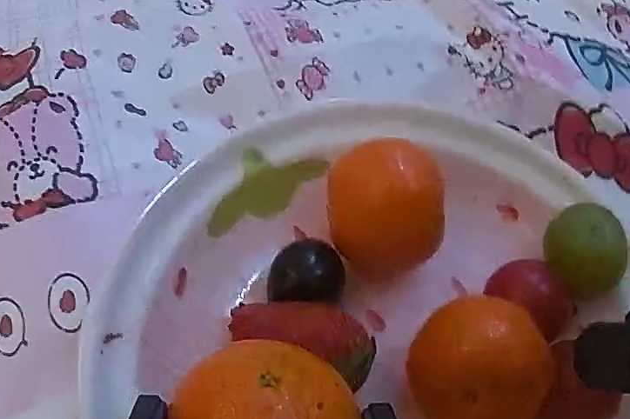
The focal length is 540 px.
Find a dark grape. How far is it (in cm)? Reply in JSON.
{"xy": [307, 272], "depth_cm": 16.4}
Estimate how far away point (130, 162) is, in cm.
18.3
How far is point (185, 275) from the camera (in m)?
0.168
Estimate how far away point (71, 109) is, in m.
0.190
